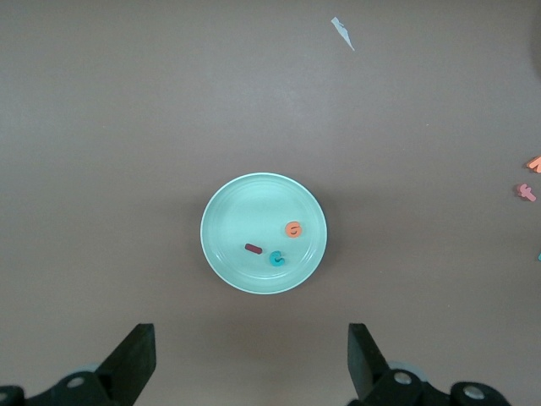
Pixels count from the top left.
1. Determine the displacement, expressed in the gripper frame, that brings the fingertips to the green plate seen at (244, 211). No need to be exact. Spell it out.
four centimetres left, two centimetres up, thirty-seven centimetres forward
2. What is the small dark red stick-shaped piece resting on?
the turquoise plate
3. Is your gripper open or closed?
The gripper is open, with its two fingers spread wide apart.
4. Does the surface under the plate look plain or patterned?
plain grey, no clear pattern
